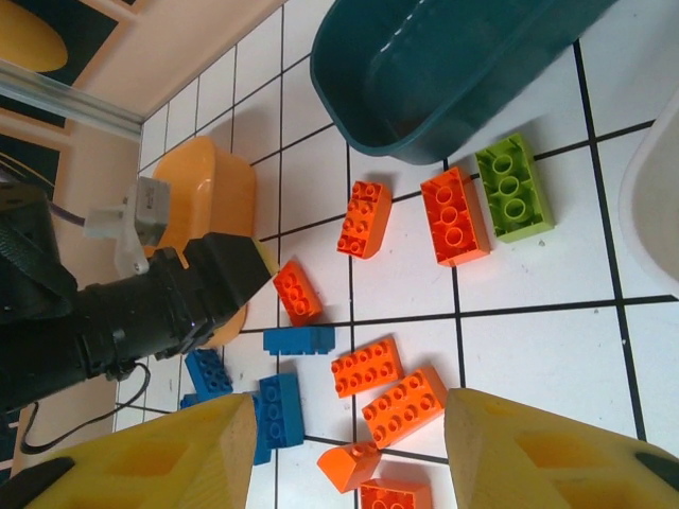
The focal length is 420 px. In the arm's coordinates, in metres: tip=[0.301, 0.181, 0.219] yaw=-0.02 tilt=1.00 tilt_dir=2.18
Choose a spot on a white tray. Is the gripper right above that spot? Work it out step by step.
White tray: at (653, 203)
Spot straight below the gripper: (589, 389)
Gap right in the picture ≈ 0.051 m
Gap up in the picture ≈ 0.088 m
Picture right, in the arm's axes = (cos(yaw), sin(yaw)) = (cos(-0.02), sin(-0.02)) = (1.000, -0.020)
Picture up, in the arm's axes = (-sin(yaw), cos(yaw)) = (0.020, 1.000)
Move = gap right × picture right + gap up × picture up = 0.051 × (1.000, -0.020) + 0.088 × (0.020, 1.000) = (0.053, 0.087) m
Goal = tip + move = (0.301, 0.181) + (0.053, 0.087) = (0.354, 0.268) m
Length of the move = √(0.053² + 0.087²) = 0.102 m
Lined up (within 0.02 m)? 0.102 ≥ 0.02, so no
